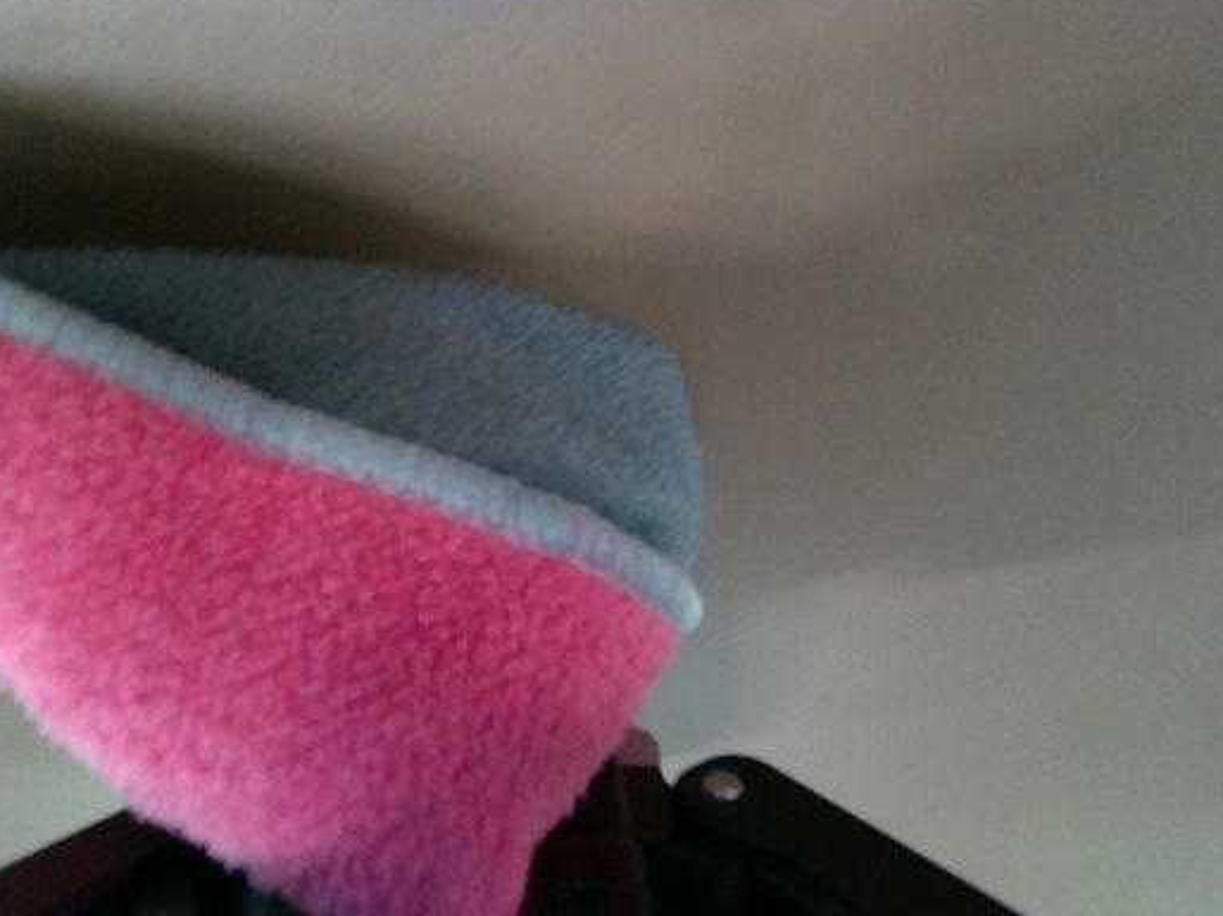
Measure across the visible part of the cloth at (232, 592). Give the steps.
Actual size ~ 7.1 cm
Edges: (194, 841), (284, 260)
Size in the image = sqrt((284 - 194)**2 + (841 - 260)**2) = 588 px
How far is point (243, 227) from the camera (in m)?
0.13
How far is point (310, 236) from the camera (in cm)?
13.5
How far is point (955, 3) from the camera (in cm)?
11.4
